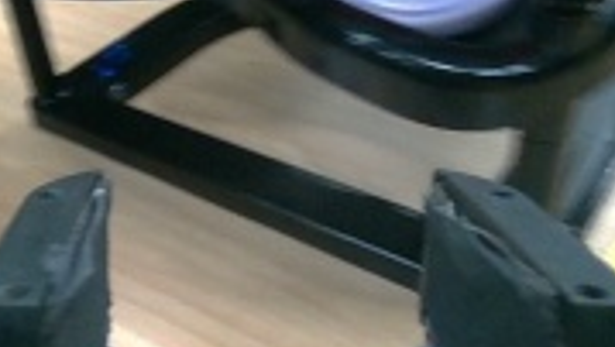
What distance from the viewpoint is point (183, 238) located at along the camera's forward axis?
310 millimetres

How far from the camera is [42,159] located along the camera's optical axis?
0.36m

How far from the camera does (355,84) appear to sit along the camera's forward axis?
22.7cm

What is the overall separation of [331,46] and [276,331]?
10.6cm

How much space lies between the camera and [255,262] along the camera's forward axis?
29.8cm

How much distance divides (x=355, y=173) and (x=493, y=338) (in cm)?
25.2

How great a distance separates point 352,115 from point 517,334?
0.29 m

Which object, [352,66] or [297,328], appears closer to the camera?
[352,66]

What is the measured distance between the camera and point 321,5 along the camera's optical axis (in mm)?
233

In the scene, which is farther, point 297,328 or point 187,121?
point 187,121

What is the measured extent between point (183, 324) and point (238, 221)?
0.191 ft

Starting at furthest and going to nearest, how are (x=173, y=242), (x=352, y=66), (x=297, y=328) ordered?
1. (x=173, y=242)
2. (x=297, y=328)
3. (x=352, y=66)

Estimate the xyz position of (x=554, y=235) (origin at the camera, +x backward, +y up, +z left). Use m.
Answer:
(-0.088, -0.007, -0.027)

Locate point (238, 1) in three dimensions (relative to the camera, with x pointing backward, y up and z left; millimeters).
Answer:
(-259, 60, 24)

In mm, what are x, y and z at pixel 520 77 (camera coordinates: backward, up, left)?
(-209, 26, -56)

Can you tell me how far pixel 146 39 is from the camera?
1.388ft

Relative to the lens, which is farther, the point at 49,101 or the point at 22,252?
the point at 49,101

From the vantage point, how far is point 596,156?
0.32m

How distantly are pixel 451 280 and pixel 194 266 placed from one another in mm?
210

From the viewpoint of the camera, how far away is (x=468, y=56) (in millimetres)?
213

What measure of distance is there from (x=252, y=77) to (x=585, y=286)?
0.34 m

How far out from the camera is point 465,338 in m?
0.10

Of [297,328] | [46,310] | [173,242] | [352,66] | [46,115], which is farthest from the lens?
[46,115]
